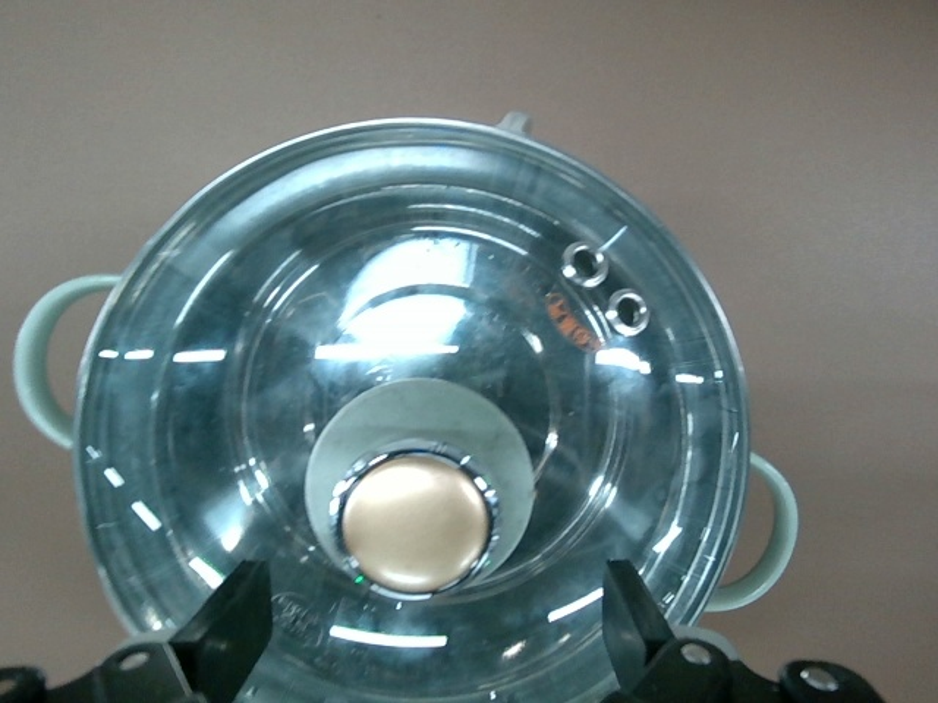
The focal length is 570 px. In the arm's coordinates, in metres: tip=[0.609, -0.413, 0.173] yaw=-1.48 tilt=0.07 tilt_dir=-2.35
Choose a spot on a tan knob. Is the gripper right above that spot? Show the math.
Tan knob: pixel (415, 516)
Spot straight below the gripper: (437, 572)
Offset right in the image ≈ -0.004 m
Offset up in the image ≈ 0.023 m
Image right, in the arm's axes = (cos(yaw), sin(yaw)) = (cos(-1.48), sin(-1.48)) = (0.091, -0.996)
Image up, in the arm's axes = (-sin(yaw), cos(yaw)) = (0.996, 0.091)
Move = offset right × image right + offset up × image up = -0.004 × (0.091, -0.996) + 0.023 × (0.996, 0.091) = (0.023, 0.006) m
Target = tip + move = (0.609, -0.413) + (0.023, 0.006) = (0.632, -0.407) m
Distance to move = √(0.023² + 0.006²) = 0.024 m
Lined up (within 0.02 m)? 0.024 ≥ 0.02, so no
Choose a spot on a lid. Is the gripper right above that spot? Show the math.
Lid: pixel (367, 410)
Spot straight below the gripper: (437, 572)
Offset right in the image ≈ -0.019 m
Offset up in the image ≈ 0.046 m
Image right, in the arm's axes = (cos(yaw), sin(yaw)) = (cos(-1.48), sin(-1.48)) = (0.091, -0.996)
Image up, in the arm's axes = (-sin(yaw), cos(yaw)) = (0.996, 0.091)
Move = offset right × image right + offset up × image up = -0.019 × (0.091, -0.996) + 0.046 × (0.996, 0.091) = (0.044, 0.023) m
Target = tip + move = (0.609, -0.413) + (0.044, 0.023) = (0.653, -0.390) m
Distance to move = √(0.044² + 0.023²) = 0.050 m
Lined up (within 0.02 m)? 0.050 ≥ 0.02, so no
